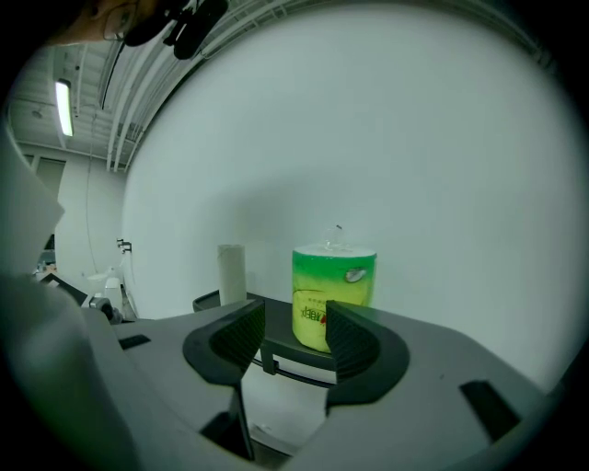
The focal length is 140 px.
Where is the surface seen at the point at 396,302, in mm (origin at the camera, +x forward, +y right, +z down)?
(158, 147, 100)

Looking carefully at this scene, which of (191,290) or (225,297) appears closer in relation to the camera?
(225,297)

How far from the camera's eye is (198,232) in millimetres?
332

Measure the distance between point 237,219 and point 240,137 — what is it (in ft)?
0.636

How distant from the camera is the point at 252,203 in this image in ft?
0.836

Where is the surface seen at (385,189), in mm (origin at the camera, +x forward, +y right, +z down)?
(166, 127, -59)

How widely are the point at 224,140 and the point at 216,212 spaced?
0.191m

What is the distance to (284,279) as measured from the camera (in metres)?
0.228

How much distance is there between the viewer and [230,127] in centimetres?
29.3

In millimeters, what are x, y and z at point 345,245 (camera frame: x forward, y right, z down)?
(187, 74, 18)

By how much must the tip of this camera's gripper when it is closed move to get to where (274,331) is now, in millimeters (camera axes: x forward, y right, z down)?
(38, -14, 66)

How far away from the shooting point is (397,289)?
0.159m

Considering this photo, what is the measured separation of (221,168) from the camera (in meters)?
0.296

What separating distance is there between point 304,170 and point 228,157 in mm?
199

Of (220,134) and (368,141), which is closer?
(368,141)

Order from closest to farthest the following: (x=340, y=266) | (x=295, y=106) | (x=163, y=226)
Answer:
(x=340, y=266) < (x=295, y=106) < (x=163, y=226)

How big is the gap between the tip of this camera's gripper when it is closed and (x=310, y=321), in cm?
4.7

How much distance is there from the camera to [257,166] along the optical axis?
0.252 m

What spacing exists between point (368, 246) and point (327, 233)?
6.1 cm

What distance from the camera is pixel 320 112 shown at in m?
0.200

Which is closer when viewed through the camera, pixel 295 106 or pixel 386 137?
pixel 386 137

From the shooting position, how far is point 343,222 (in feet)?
0.623

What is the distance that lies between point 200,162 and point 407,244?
513mm

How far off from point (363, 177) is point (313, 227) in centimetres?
10.4

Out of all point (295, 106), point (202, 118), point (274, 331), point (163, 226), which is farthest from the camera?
point (163, 226)

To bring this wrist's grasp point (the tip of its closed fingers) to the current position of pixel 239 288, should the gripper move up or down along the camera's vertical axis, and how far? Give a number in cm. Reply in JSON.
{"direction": "down", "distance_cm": 2.6}

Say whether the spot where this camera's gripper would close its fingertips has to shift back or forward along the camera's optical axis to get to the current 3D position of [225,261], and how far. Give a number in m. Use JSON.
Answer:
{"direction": "forward", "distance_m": 0.067}
